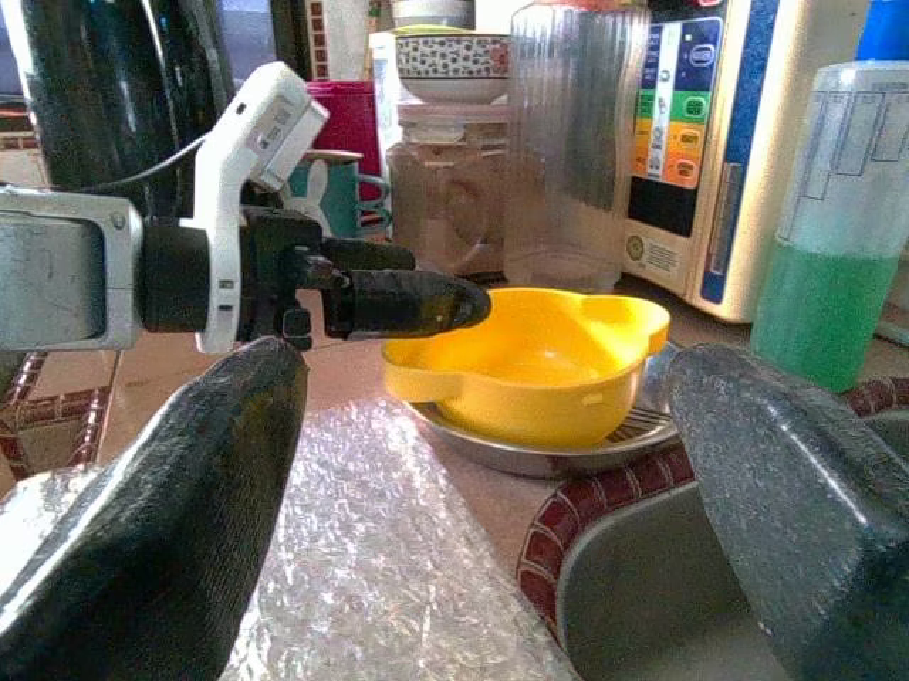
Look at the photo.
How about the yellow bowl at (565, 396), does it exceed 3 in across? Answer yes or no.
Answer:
yes
